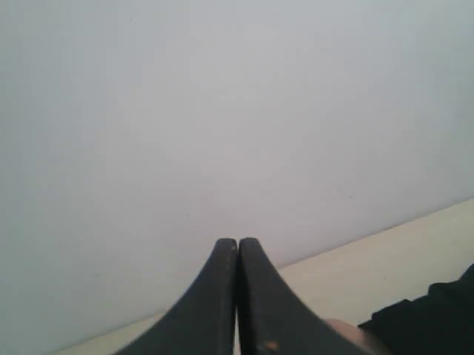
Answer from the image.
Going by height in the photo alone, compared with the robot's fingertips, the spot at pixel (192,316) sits lower.
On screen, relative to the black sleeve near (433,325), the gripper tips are higher.
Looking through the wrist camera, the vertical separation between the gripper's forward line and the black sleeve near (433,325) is 16.5 cm down.
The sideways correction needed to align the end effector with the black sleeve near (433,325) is 16.9 cm right.
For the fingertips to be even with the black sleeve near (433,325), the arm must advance 14.3 cm.
